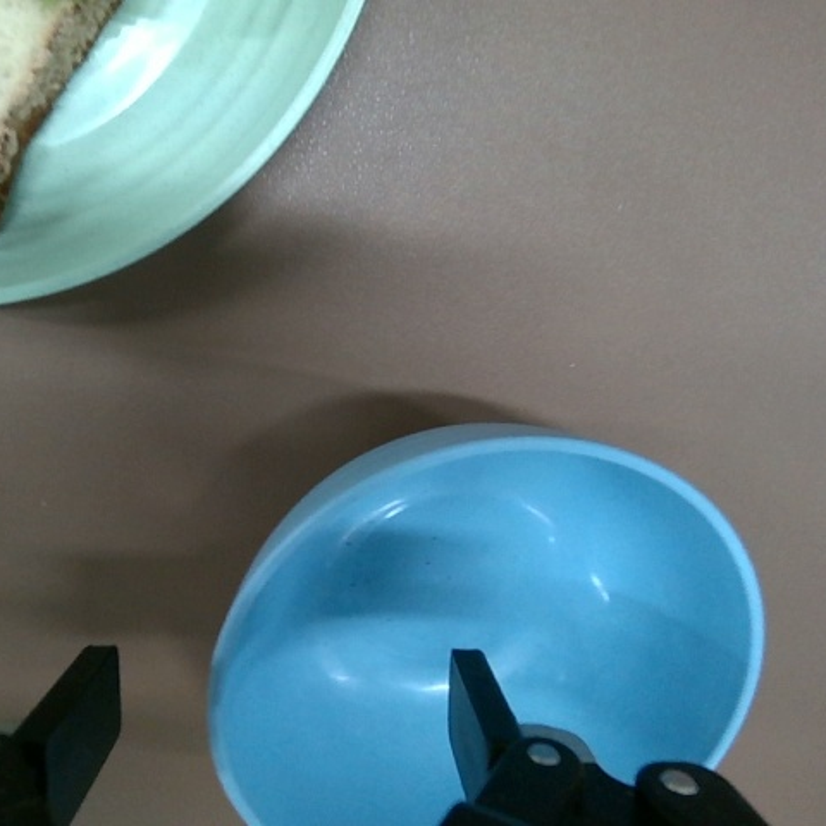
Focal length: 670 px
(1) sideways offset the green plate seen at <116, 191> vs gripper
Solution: Best guess: 40 millimeters left.
